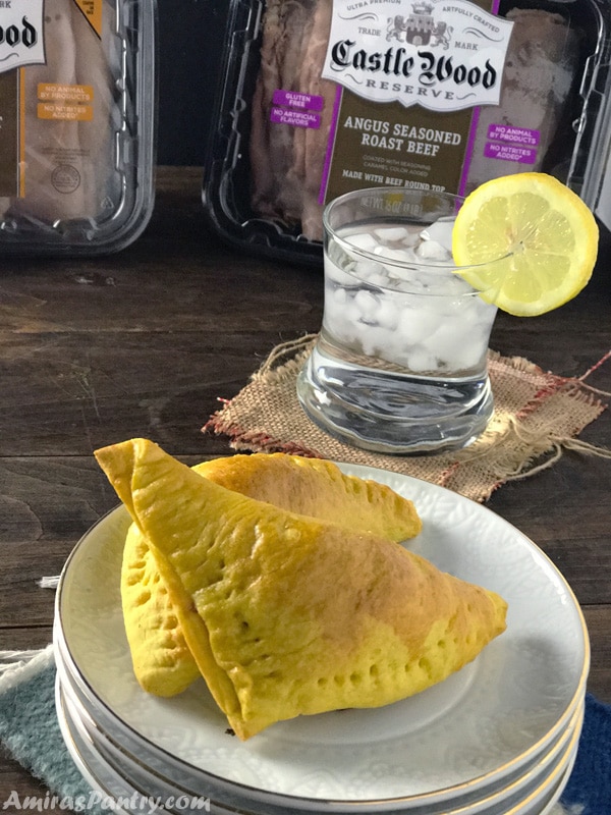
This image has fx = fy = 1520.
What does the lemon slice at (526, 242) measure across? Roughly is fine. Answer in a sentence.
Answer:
A gripper closing on the lemon slice at (526, 242) needs an opening of about 0.06 m.
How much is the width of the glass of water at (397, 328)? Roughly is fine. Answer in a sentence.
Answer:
The width of the glass of water at (397, 328) is 0.07 m.
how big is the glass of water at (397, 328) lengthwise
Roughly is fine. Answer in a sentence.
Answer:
From one end to the other, the glass of water at (397, 328) is roughly 0.11 m.
